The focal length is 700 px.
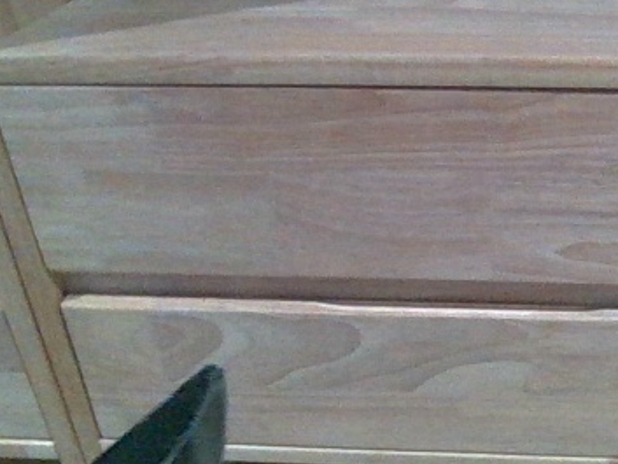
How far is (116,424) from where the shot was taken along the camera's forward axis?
0.569 metres

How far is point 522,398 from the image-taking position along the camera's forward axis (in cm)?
48.7

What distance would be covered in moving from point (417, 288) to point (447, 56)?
159 millimetres

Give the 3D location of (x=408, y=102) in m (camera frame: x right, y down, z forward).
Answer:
(0.055, -0.071, 0.381)

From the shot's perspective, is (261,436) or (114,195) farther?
(261,436)

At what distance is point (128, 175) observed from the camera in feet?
1.438

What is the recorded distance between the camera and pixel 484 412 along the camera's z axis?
500 millimetres

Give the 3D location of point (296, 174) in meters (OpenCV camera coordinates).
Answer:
(-0.006, -0.034, 0.418)

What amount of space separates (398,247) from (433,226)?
0.089ft

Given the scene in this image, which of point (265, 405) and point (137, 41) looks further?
point (265, 405)

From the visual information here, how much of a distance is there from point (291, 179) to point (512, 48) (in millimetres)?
148

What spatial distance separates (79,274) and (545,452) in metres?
0.364

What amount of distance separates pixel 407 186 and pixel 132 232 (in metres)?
0.179

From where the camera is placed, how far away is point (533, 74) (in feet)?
1.183

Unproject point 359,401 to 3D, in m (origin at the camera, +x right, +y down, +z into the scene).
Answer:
(0.038, 0.125, 0.513)

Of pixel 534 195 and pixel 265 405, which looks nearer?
pixel 534 195

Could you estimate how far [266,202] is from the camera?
43.1 centimetres

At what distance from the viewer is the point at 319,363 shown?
1.637ft

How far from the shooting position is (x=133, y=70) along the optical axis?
0.403 metres

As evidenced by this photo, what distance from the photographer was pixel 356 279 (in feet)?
1.521

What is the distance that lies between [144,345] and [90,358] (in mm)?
46
